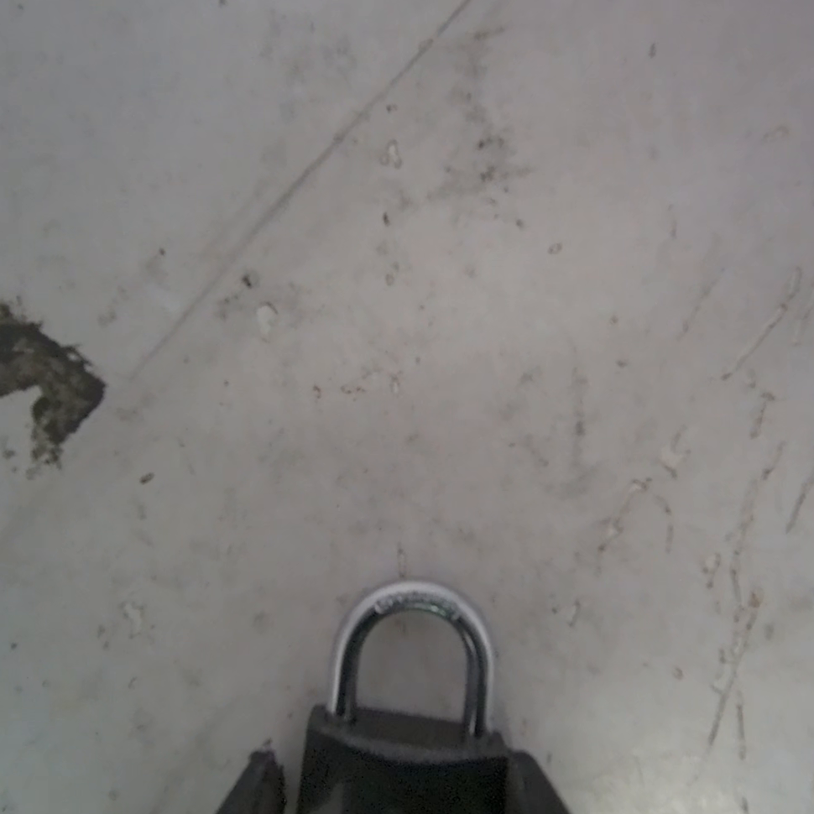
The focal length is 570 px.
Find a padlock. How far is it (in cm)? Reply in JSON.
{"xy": [403, 780], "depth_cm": 8.6}
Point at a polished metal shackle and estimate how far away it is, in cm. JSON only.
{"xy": [408, 594], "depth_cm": 9.7}
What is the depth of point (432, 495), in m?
0.097
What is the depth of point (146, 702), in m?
0.100
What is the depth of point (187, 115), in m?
0.097
